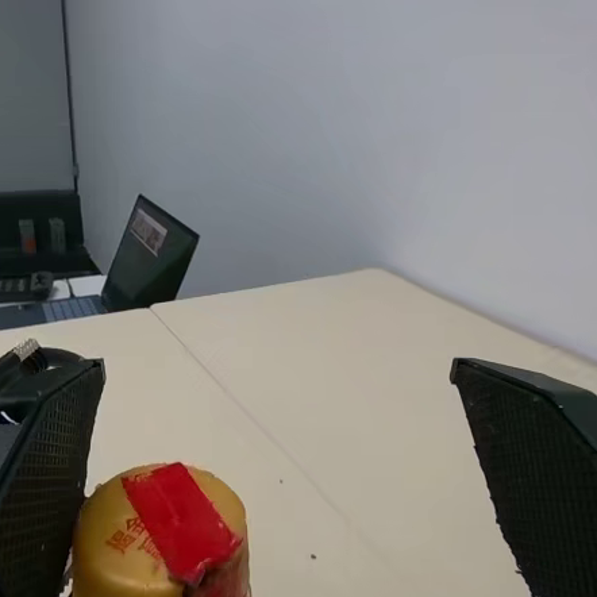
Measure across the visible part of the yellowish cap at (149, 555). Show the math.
Physical size ≈ 2.8 cm
Endpoints: (72, 555), (249, 555)
Size in the image = 249 - 72 = 177 px
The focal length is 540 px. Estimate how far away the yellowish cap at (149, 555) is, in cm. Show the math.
Distance from the camera = focal length × physical size / size in the image = 540 × 2.8 / 177 = 8.5 cm
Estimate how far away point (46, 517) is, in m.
0.07
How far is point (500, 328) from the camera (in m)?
0.67
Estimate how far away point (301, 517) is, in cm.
37.4
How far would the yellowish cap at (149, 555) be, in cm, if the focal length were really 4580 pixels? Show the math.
Distance from the camera = focal length × physical size / size in the image = 4580 × 2.8 / 177 = 72.5 cm
